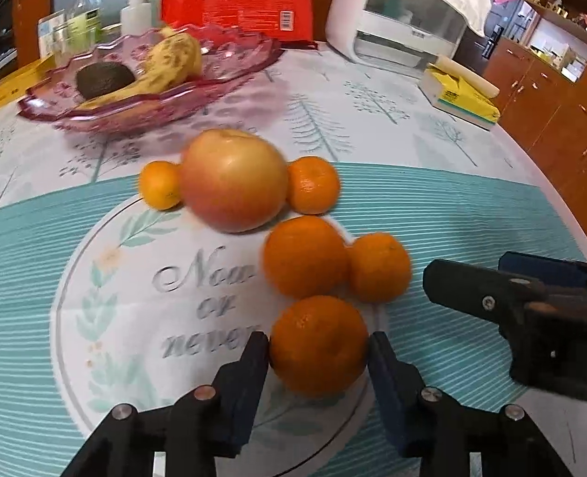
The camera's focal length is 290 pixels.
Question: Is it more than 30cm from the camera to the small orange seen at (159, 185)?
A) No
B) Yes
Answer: A

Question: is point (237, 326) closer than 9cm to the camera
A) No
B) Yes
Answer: A

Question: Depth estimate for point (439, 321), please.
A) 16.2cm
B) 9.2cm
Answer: A

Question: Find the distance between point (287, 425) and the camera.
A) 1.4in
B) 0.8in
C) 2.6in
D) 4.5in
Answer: D

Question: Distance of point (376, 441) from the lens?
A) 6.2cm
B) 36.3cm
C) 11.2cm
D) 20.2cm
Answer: C

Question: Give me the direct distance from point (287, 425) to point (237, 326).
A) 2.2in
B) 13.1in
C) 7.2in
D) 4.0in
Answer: A

